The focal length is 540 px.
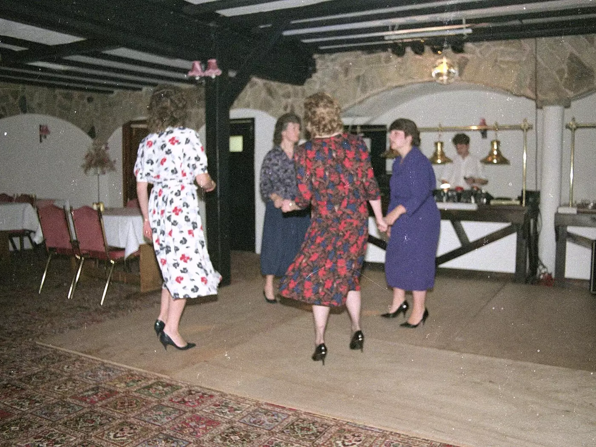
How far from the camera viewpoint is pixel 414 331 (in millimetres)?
4024

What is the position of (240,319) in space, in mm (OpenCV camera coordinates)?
(-475, 790, 4453)

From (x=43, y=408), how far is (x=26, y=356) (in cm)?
96

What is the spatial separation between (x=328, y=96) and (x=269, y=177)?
1461mm

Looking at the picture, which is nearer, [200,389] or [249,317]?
[200,389]

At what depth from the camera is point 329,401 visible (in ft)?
9.20

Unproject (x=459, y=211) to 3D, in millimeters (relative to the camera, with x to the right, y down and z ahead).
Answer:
(1845, -133, 6083)

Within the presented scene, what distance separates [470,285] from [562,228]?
3.84 ft

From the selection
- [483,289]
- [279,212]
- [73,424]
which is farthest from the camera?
[483,289]

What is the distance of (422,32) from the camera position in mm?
6185

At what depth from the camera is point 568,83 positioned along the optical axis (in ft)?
19.9

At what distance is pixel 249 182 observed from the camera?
8462 mm

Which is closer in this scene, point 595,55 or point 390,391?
point 390,391

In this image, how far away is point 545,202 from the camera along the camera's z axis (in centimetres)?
637

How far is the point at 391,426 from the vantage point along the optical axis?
2518 mm

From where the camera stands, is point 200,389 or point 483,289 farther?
point 483,289

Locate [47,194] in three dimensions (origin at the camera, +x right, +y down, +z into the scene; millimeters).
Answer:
(-4719, -548, 10278)

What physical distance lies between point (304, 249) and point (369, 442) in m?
1.24

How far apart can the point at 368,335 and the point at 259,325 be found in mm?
885

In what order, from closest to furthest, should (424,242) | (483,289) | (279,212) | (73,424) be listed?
(73,424), (424,242), (279,212), (483,289)

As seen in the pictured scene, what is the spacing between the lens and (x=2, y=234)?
7361mm

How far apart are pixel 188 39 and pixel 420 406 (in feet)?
13.8

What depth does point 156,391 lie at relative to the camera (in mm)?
3004
